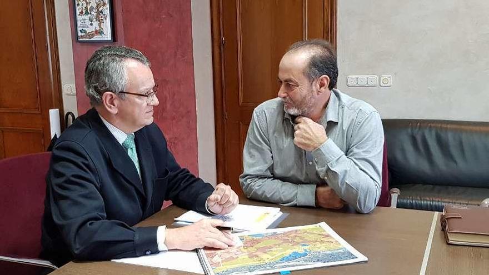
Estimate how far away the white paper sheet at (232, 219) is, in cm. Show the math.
Endpoints: (175, 218), (284, 217)
Physical size ≈ 36.4 cm
Apparent size = sqrt((284 - 175)^2 + (218 - 217)^2) = 109 px
Focal length ≈ 470 px
Depth = focal length * physical size / apparent size = 470 * 36.4 / 109 = 157.0 cm
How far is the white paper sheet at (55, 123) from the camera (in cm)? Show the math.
Endpoints: (54, 108), (57, 137)
Physical size ≈ 23.1 cm
Apparent size = sqrt((57 - 54)^2 + (137 - 108)^2) = 29 px
Depth = focal length * physical size / apparent size = 470 * 23.1 / 29 = 374.4 cm
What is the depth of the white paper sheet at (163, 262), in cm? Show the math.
Endpoints: (112, 260), (204, 273)
Physical size ≈ 24.7 cm
Apparent size = sqrt((204 - 112)^2 + (273 - 260)^2) = 93 px
Depth = focal length * physical size / apparent size = 470 * 24.7 / 93 = 124.8 cm
